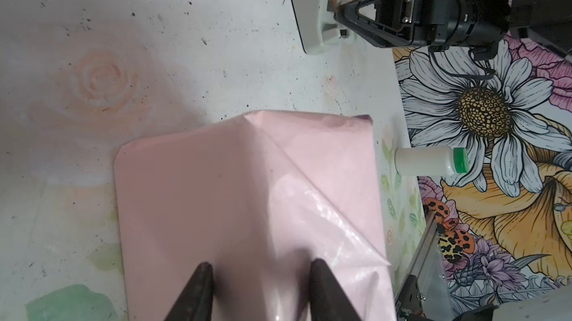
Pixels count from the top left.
The approach depth from the fingertips to the pink paper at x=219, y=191 is about 1.2 centimeters.
The side offset from the fingertips to the pink paper works out to 1.3 centimeters left.
In the wrist camera image, the vertical offset of the pink paper from the gripper's pointing line is 2.7 centimeters up.
